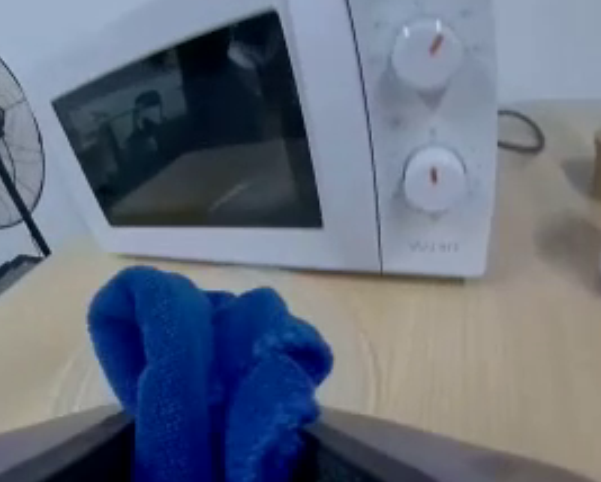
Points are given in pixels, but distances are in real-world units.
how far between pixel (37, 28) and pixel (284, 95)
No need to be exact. 149 centimetres
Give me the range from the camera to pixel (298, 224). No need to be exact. 29 centimetres
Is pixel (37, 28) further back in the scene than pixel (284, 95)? yes
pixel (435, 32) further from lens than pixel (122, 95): no
